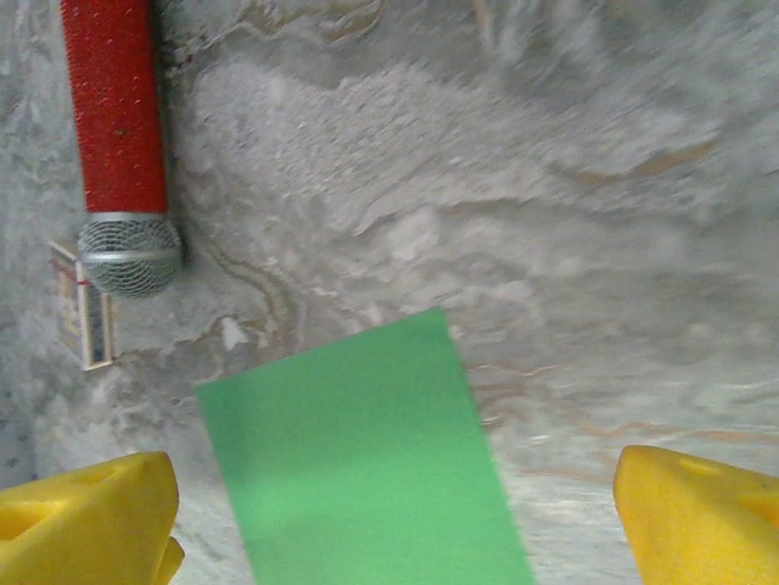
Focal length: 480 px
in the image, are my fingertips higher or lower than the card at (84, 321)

lower

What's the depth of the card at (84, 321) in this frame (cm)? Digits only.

34.5

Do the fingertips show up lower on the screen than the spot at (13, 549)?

no

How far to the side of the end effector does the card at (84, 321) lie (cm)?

22.4 left

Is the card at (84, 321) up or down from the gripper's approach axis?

down

